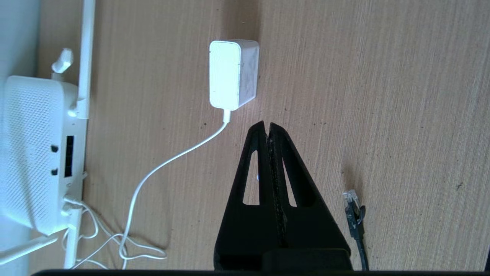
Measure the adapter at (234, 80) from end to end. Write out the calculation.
Physical size ≈ 5.6 cm
Edges: (234, 40), (234, 110)
Size in the image = 110 − 40 = 70 px
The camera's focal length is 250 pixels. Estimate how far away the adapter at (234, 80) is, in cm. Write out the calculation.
Depth = focal length × physical size / size in the image = 250 × 5.6 / 70 = 20.0 cm
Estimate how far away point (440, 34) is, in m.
0.192
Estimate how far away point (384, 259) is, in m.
0.216
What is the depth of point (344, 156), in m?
0.224
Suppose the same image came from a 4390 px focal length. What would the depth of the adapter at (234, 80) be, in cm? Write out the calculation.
Depth = focal length × physical size / size in the image = 4390 × 5.6 / 70 = 351.2 cm
